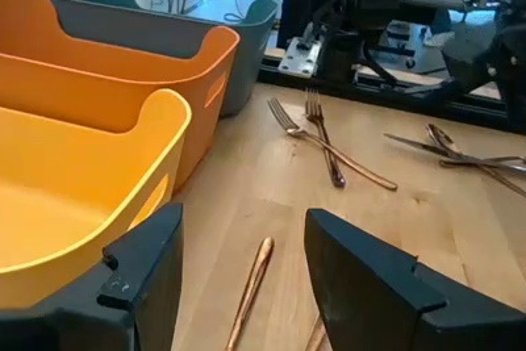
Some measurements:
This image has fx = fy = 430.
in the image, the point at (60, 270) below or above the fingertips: below
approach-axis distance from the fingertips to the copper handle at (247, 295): 6 inches
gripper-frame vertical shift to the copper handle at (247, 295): down: 5 inches
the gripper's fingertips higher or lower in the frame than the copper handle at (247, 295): higher
